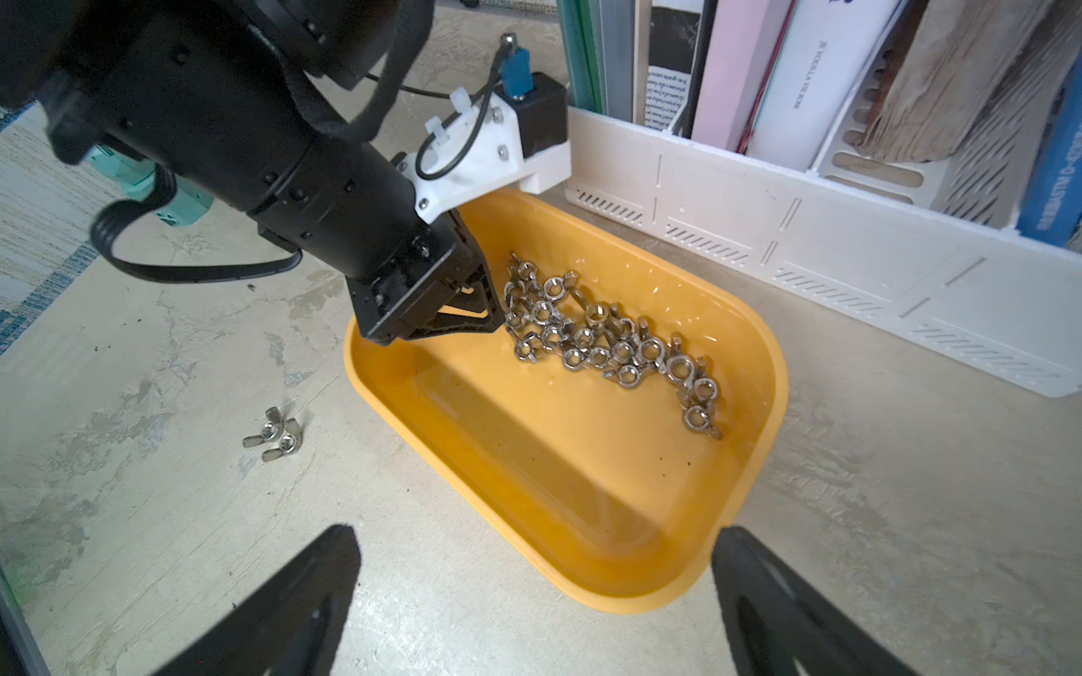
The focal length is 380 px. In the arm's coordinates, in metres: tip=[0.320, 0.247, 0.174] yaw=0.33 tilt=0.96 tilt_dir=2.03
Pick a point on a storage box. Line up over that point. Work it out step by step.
Storage box: pixel (644, 606)
Going straight down, the gripper lands at: (583, 551)
Error right in the picture ≈ 0.030 m
Error up in the picture ≈ -0.019 m
Picture right, in the arm's axes = (cos(yaw), sin(yaw)) = (cos(0.33), sin(0.33)) = (0.946, 0.324)
Picture up, in the arm's axes = (-sin(yaw), cos(yaw)) = (-0.324, 0.946)
Move = error right × picture right + error up × picture up = 0.030 × (0.946, 0.324) + (-0.019) × (-0.324, 0.946) = (0.035, -0.008) m
Goal = tip + move = (0.320, 0.247) + (0.035, -0.008) = (0.355, 0.239) m
Length of the move = √(0.035² + (-0.008)²) = 0.036 m
Lined up before the move (within 0.02 m)? 0.036 ≥ 0.02, so no
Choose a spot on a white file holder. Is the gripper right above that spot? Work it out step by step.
White file holder: pixel (761, 245)
Going straight down, the gripper lands at: (583, 551)
Error right in the picture ≈ 0.128 m
Error up in the picture ≈ 0.167 m
Picture right, in the arm's axes = (cos(yaw), sin(yaw)) = (cos(0.33), sin(0.33)) = (0.946, 0.324)
Picture up, in the arm's axes = (-sin(yaw), cos(yaw)) = (-0.324, 0.946)
Move = error right × picture right + error up × picture up = 0.128 × (0.946, 0.324) + 0.167 × (-0.324, 0.946) = (0.067, 0.199) m
Goal = tip + move = (0.320, 0.247) + (0.067, 0.199) = (0.387, 0.446) m
Length of the move = √(0.067² + 0.199²) = 0.210 m
Lined up (within 0.02 m)? 0.210 ≥ 0.02, so no
